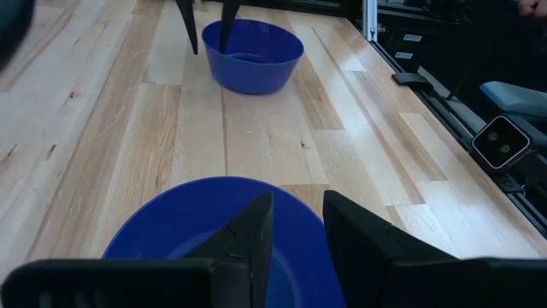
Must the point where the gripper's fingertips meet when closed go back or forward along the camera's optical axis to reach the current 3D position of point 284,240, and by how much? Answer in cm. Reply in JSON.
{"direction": "forward", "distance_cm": 7.0}

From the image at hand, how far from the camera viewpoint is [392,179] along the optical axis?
26.5 centimetres

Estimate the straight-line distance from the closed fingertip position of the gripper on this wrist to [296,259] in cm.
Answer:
8.1

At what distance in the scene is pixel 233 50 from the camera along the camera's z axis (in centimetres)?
36.8

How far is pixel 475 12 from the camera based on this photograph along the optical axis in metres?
0.619

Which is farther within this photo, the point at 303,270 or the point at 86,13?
the point at 86,13

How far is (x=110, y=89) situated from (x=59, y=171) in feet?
0.380

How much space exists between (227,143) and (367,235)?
0.207 meters

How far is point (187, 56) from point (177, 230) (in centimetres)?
27.0

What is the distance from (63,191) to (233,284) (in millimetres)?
213

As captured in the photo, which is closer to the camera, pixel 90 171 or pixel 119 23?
pixel 90 171

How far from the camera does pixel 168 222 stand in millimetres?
160

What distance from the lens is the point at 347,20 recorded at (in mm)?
581

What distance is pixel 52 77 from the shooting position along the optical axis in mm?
288

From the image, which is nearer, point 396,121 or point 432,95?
point 396,121

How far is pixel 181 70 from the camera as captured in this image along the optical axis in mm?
338

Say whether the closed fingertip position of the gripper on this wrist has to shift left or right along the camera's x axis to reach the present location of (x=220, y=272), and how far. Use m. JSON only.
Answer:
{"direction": "left", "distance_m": 0.017}

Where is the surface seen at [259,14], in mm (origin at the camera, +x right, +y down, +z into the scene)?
(-30, -267, 520)

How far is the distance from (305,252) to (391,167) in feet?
0.501

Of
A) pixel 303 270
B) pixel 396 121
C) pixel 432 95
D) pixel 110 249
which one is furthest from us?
pixel 432 95

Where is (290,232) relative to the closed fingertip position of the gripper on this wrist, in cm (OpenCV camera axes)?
(-0.1, 2.9, 6.6)

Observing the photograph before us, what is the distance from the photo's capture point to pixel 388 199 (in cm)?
24.5

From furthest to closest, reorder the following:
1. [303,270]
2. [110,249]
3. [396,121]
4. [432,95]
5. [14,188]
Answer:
[432,95], [396,121], [14,188], [303,270], [110,249]

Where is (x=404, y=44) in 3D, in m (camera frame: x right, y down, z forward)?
(0.304, -0.262, 0.645)

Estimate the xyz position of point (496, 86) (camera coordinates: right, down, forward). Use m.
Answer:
(0.513, -0.162, 0.635)

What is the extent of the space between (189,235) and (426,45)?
71.0 centimetres

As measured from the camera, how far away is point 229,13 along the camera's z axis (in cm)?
29.3
